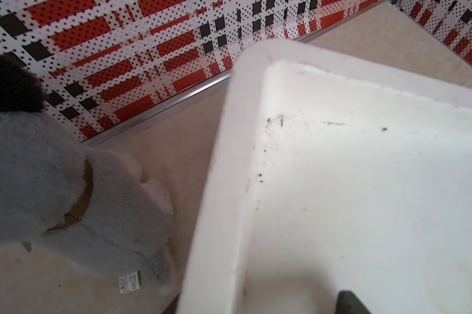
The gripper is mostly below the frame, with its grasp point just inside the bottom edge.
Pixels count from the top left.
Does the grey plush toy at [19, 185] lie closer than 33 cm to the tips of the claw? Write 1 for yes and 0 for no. 1
